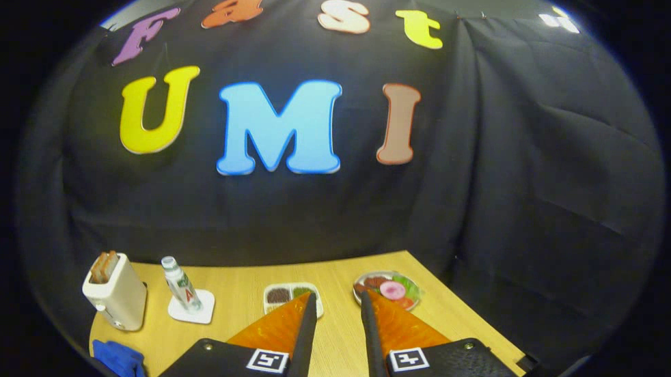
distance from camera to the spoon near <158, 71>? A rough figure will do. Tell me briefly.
The camera can't see the spoon from here.
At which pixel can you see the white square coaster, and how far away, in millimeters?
<206, 310>, 402 millimetres
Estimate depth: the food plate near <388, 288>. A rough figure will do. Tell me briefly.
The depth of the food plate near <388, 288> is 571 millimetres.
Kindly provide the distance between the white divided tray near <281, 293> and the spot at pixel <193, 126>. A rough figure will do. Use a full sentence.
The actual distance between the white divided tray near <281, 293> and the spot at pixel <193, 126> is close to 560 millimetres.
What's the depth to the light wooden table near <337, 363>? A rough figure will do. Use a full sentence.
The camera is separated from the light wooden table near <337, 363> by 309 millimetres.
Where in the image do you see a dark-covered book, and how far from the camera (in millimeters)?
No dark-covered book in view, so I can't say.
